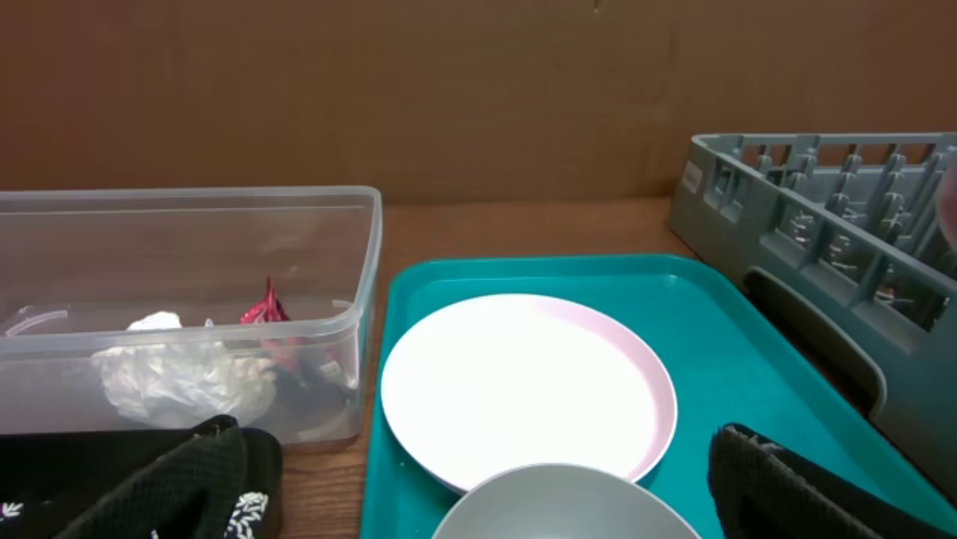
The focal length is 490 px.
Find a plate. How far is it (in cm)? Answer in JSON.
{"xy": [527, 384], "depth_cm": 33.1}
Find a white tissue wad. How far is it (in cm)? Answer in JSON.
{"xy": [174, 384], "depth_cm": 24.4}
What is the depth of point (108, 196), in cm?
36.1
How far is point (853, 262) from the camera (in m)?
0.345
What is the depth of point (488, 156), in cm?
58.5
